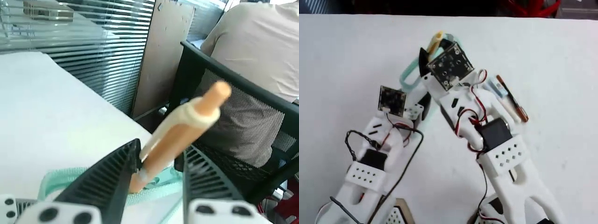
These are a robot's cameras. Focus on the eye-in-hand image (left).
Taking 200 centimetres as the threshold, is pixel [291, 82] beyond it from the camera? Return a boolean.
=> False
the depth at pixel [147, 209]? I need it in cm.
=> About 36.0 centimetres
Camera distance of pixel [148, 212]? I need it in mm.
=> About 356 millimetres
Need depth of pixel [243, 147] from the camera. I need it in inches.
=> About 28.6 inches
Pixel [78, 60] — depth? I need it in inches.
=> About 33.4 inches
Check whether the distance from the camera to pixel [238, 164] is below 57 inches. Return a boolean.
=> True
